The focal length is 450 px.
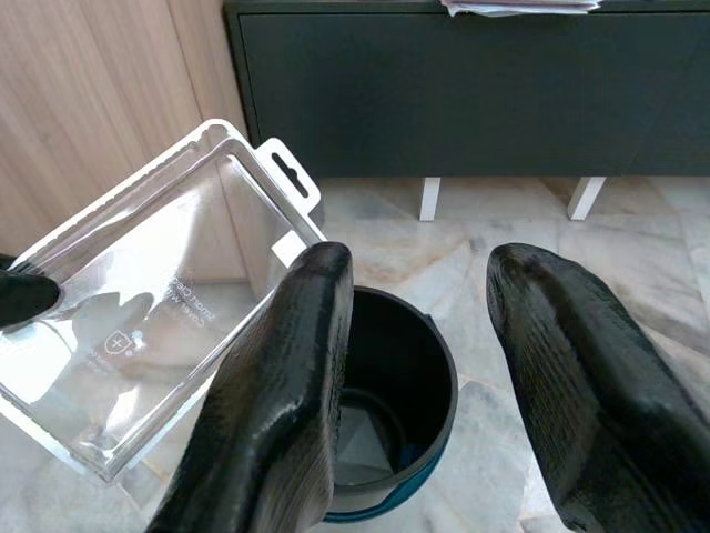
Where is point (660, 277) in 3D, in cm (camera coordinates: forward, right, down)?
(98.8, 68.6, 3.9)

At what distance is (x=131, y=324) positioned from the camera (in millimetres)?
229

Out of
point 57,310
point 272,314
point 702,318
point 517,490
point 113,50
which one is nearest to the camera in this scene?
point 272,314

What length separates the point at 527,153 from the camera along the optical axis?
0.859 metres

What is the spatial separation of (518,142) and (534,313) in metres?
0.852

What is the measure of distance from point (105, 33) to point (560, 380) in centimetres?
64.5

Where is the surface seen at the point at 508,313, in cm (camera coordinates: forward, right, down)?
(8.6, 3.0, 1.0)

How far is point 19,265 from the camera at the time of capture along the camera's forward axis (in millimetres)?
198

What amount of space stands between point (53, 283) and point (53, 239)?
0.80 inches

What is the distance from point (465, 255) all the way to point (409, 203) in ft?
0.682

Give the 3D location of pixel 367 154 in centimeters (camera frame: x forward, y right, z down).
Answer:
(86.4, 3.0, -20.1)

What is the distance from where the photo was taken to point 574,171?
886mm

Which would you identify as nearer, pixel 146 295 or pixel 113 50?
pixel 146 295

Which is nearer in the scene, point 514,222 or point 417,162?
point 417,162

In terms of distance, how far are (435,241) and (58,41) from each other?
2.582ft

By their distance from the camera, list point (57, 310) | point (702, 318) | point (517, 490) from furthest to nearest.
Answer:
point (702, 318)
point (517, 490)
point (57, 310)

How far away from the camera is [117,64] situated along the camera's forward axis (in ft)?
1.865

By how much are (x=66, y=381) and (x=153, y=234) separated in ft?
0.267

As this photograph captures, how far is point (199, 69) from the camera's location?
583mm

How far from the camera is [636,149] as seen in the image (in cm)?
85.3

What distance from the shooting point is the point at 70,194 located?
0.726 metres

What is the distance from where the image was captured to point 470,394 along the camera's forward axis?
82.2 cm
